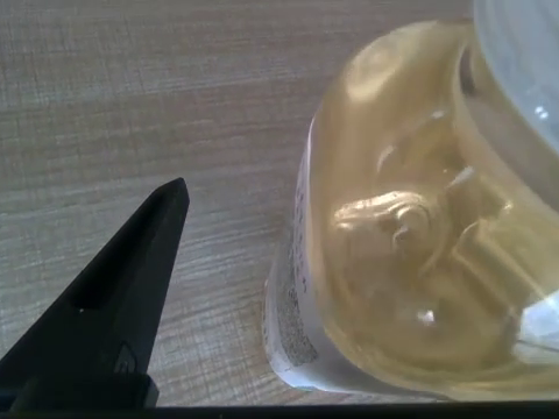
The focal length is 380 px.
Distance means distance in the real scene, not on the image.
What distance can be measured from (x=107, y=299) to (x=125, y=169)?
135 mm

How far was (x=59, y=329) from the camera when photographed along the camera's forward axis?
73 mm

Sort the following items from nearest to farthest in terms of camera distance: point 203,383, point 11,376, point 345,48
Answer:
point 11,376 < point 203,383 < point 345,48

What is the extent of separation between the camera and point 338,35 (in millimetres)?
273

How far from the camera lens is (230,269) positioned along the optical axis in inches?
7.67

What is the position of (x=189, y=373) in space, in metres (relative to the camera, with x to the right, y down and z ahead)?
(-0.041, 0.074, 0.173)

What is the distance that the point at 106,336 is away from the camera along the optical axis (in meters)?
0.07

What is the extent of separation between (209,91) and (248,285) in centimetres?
11.9

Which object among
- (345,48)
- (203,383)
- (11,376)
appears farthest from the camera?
(345,48)

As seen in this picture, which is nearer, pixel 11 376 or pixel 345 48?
pixel 11 376

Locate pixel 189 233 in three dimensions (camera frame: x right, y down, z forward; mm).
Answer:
(-46, 12, 197)

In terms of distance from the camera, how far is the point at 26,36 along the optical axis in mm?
211

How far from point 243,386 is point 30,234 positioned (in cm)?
12.1

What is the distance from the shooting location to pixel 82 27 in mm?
221

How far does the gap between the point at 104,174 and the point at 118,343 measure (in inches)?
5.55

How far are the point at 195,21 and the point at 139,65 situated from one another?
0.05m

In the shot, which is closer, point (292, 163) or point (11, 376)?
point (11, 376)

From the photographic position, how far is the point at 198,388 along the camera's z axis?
0.17 meters

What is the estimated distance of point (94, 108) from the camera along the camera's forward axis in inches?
8.18

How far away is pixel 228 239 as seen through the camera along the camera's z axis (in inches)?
7.88

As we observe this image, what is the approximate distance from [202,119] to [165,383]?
140mm

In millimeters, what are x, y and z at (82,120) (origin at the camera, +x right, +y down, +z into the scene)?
(-104, -47, 204)
